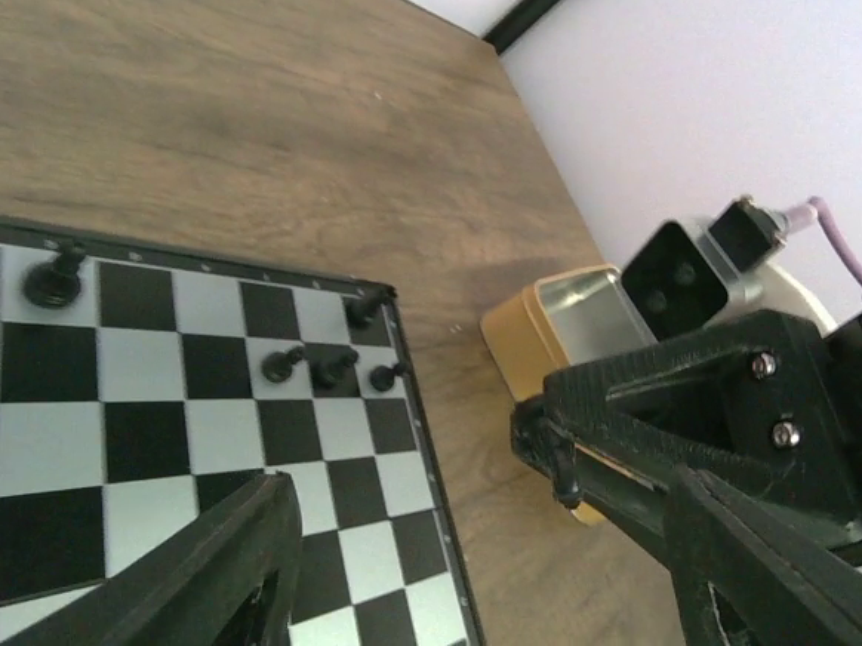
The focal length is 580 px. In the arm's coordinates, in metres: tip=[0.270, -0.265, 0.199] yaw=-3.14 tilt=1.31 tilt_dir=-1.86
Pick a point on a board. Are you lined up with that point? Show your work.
Board: pixel (142, 412)
Going straight down, the gripper lands: below the picture
Offset right in the picture ~ -0.016 m
Offset up in the picture ~ 0.082 m
Picture right, in the arm's axes = (cos(yaw), sin(yaw)) = (cos(-3.14), sin(-3.14)) = (-1.000, -0.002)
Picture up, in the arm's axes = (-sin(yaw), cos(yaw)) = (0.002, -1.000)
Move = offset right * picture right + offset up * picture up = -0.016 * (-1.000, -0.002) + 0.082 * (0.002, -1.000) = (0.016, -0.082) m
Target = tip + move = (0.270, -0.265) + (0.016, -0.082) = (0.286, -0.347) m
Length of the move = sqrt(0.016**2 + (-0.082)**2) = 0.084 m
Lined up (within 0.02 m)? 0.084 >= 0.02, so no
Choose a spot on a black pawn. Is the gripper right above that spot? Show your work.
Black pawn: pixel (51, 283)
Going straight down, the gripper lands: below the picture
Offset right in the picture ~ -0.066 m
Offset up in the picture ~ 0.113 m
Picture right, in the arm's axes = (cos(yaw), sin(yaw)) = (cos(-3.14), sin(-3.14)) = (-1.000, -0.002)
Picture up, in the arm's axes = (-sin(yaw), cos(yaw)) = (0.002, -1.000)
Move = offset right * picture right + offset up * picture up = -0.066 * (-1.000, -0.002) + 0.113 * (0.002, -1.000) = (0.066, -0.113) m
Target = tip + move = (0.270, -0.265) + (0.066, -0.113) = (0.336, -0.378) m
Length of the move = sqrt(0.066**2 + (-0.113)**2) = 0.131 m
Lined up (within 0.02 m)? 0.131 >= 0.02, so no
